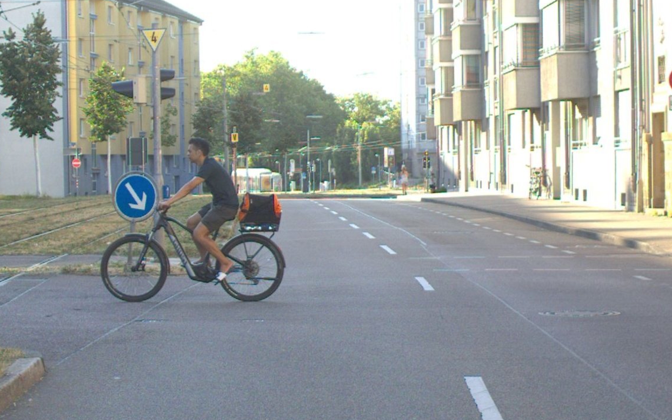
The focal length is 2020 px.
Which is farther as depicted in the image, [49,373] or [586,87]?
[586,87]

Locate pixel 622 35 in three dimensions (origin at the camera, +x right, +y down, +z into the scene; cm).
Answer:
(753, -457, 5319)

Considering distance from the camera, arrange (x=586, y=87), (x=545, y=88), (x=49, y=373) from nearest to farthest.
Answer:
(x=49, y=373)
(x=586, y=87)
(x=545, y=88)

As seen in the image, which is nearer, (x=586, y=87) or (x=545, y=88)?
(x=586, y=87)

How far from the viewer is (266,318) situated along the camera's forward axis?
18.9 metres

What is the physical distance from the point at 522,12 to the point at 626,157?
1568cm

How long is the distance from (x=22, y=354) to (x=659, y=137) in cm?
3529

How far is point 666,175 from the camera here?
1875 inches

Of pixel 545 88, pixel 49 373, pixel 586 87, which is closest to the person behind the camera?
pixel 49 373

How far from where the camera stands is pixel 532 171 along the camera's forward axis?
74215 millimetres

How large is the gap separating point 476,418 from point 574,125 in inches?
2053

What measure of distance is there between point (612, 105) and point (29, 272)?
105 feet

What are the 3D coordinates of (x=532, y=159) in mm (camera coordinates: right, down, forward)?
(7196, -1855, 74143)

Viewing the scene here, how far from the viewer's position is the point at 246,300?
2139 cm

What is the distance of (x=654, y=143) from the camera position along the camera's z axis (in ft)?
160

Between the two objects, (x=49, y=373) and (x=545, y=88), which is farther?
(x=545, y=88)

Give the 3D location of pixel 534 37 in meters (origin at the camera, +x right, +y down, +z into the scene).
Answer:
(6.46, -5.58, 65.61)

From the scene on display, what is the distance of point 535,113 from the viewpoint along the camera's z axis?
72.0 meters

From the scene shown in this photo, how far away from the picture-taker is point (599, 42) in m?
55.9

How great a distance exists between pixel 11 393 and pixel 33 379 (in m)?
0.95

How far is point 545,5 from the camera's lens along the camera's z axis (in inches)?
2579

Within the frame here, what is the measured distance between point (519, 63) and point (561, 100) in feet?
13.0

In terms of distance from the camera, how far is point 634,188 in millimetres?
51747
